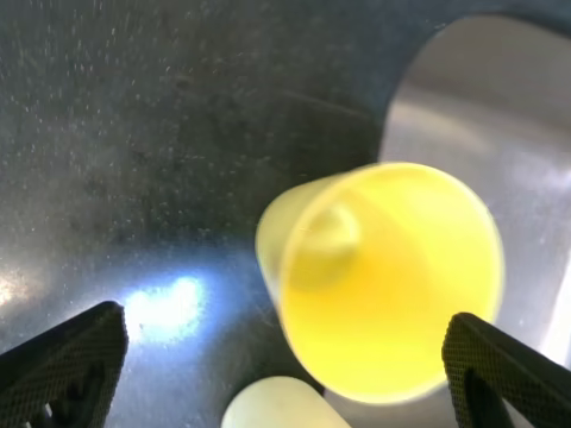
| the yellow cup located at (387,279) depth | 7 inches. |
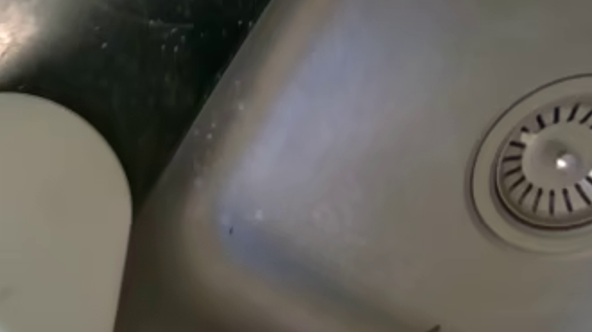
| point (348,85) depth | 6 inches. |
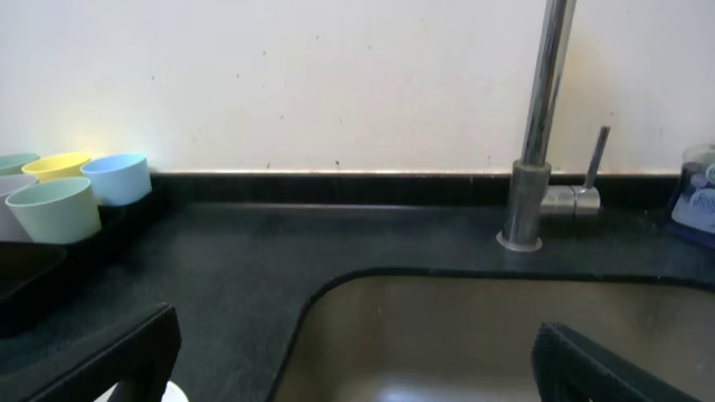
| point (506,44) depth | 17 inches. |
